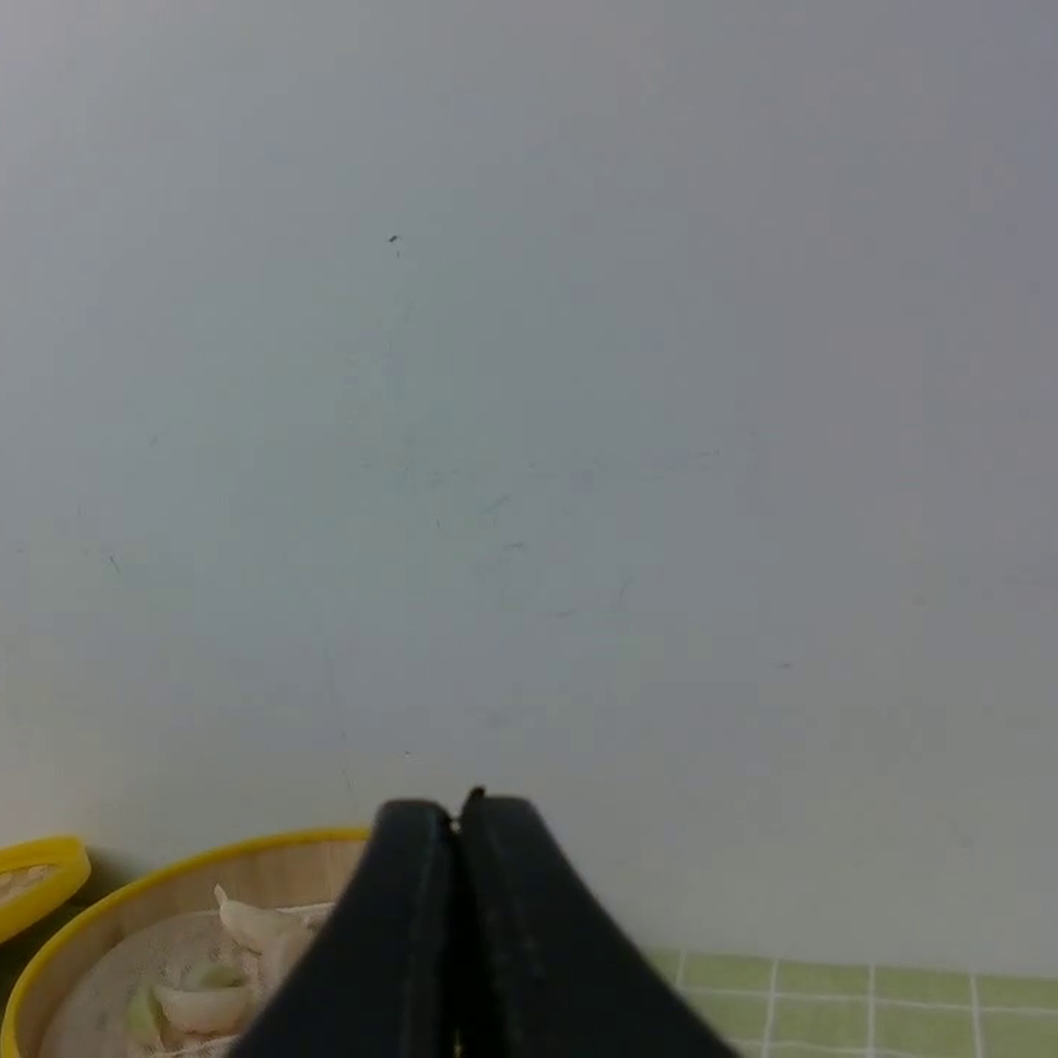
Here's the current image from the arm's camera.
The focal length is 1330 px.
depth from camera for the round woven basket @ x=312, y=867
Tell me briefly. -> The distance from the camera to the round woven basket @ x=312, y=867 is 30.0 in.
